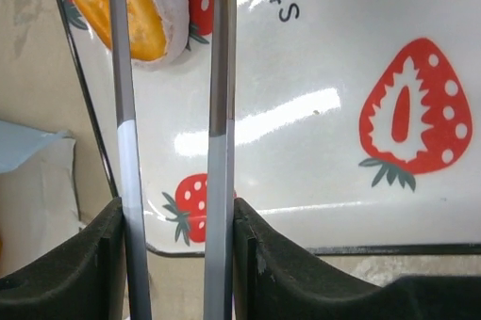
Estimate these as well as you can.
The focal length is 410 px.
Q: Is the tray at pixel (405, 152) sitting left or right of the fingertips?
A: right
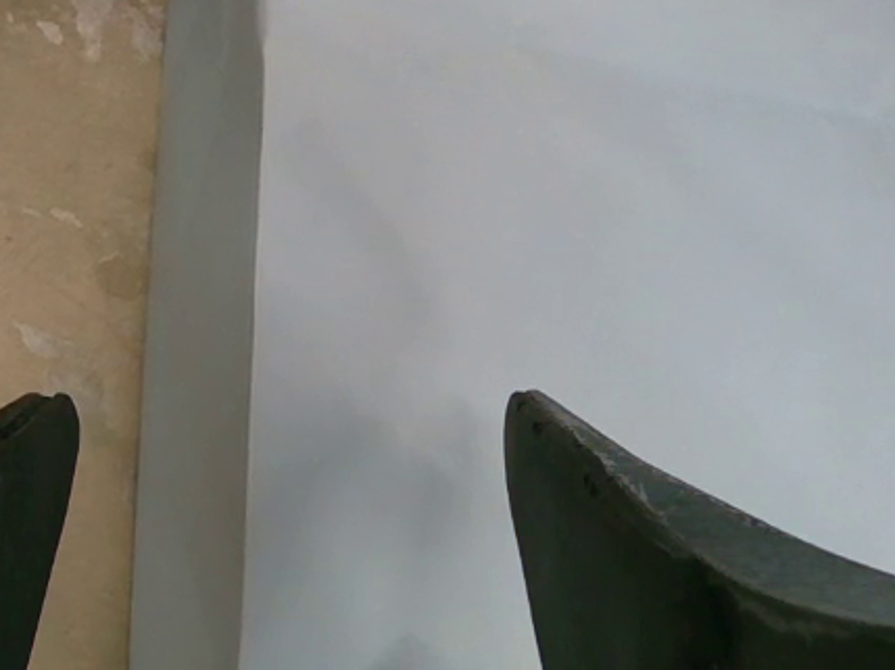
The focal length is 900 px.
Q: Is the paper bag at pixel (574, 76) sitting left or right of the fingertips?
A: right
